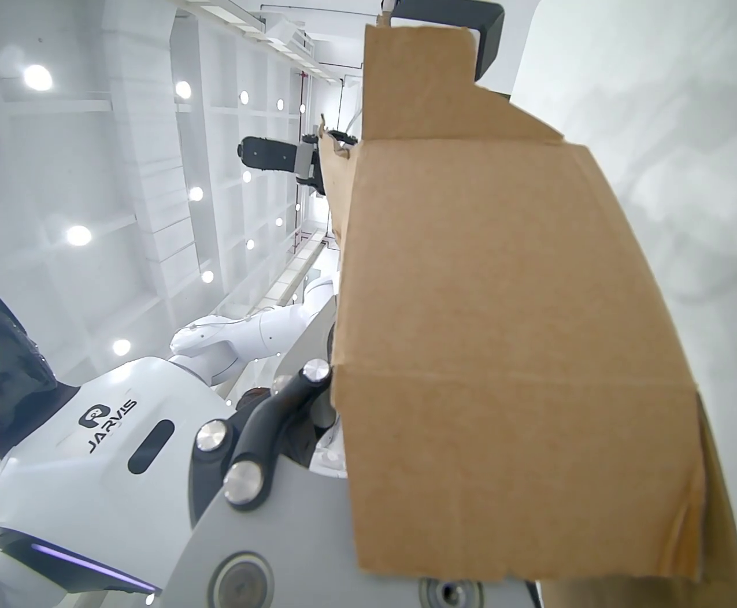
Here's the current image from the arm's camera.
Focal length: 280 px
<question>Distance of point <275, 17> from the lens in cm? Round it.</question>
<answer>369 cm.</answer>
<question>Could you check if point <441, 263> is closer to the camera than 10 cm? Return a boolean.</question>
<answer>True</answer>
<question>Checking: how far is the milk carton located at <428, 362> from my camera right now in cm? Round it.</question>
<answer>No milk carton visible.</answer>
